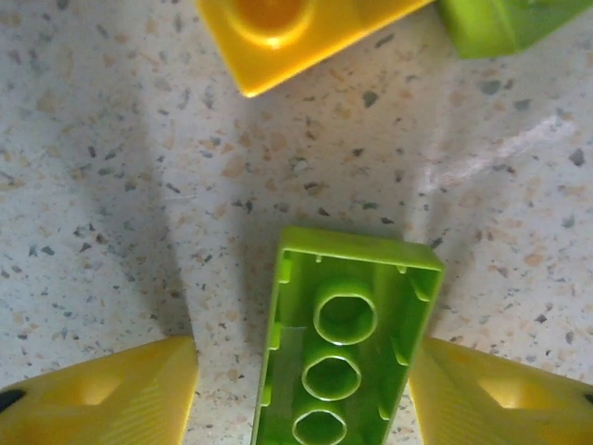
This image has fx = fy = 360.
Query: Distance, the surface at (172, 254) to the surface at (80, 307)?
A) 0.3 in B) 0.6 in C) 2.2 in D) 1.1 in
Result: D
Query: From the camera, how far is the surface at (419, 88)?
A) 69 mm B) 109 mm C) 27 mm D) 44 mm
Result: A
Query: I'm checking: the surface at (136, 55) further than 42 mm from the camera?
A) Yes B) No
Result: A
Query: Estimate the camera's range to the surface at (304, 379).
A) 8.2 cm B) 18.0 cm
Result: A
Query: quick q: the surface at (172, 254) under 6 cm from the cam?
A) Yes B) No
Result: B
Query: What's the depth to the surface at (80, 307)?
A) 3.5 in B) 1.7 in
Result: A
